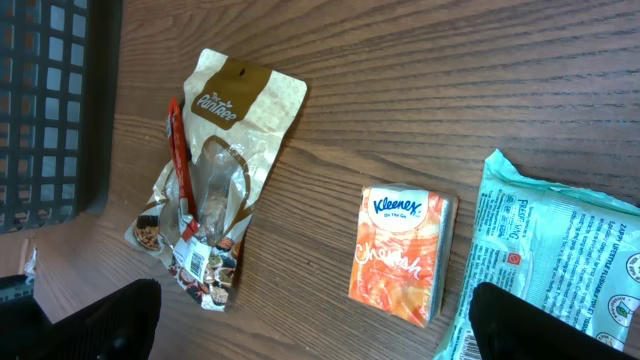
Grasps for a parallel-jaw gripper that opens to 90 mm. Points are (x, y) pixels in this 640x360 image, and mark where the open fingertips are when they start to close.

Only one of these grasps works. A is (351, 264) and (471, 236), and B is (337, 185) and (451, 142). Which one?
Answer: A

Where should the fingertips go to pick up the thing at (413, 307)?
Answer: [[354, 237], [475, 197]]

